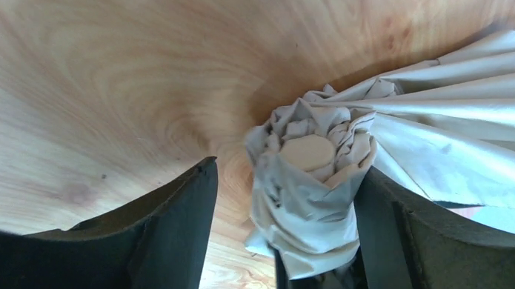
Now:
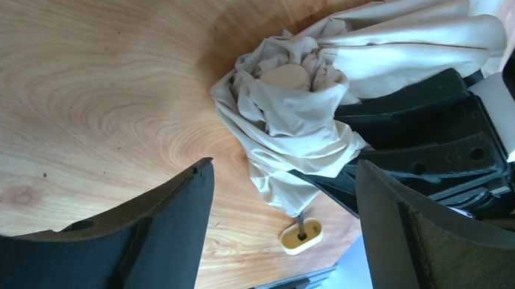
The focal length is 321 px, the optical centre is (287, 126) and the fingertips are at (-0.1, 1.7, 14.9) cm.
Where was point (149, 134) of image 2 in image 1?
[210, 148]
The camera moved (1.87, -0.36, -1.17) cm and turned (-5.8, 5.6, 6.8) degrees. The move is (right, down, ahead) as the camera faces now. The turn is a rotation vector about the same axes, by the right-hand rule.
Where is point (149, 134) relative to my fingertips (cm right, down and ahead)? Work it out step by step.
Match in image 1: (210, 148)
Lens distortion: small
Corrected for the turn = (210, 148) rotated by (5.8, -5.6, -6.8) degrees = (178, 127)
Disparity in x = 178 - 149 = 29 px
Pixels from centre = 178 - 287 = -109 px
Depth = (focal length · move right - pixels from centre · move ahead) / disparity = (321 · 1.87 - (-109) · (-1.17)) / 29 = (600.27 - 127.53) / 29 = 472.74 / 29 = 16.3 cm
Right of the camera = (x - centre x) · depth / focal length = (149 - 287) · 16.3 / 321 = -7.0 cm
Down from the camera = (y - centre y) · depth / focal length = (134 - 126) · 16.3 / 321 = 0.4 cm
From the fingertips = (right, down, depth) - fingertips = (-7.0, 0.4, 16.3) - (-0.1, 1.7, 14.9) = (-6.9, -1.3, 1.4) cm
If I closed now, would that point be between the fingertips? no
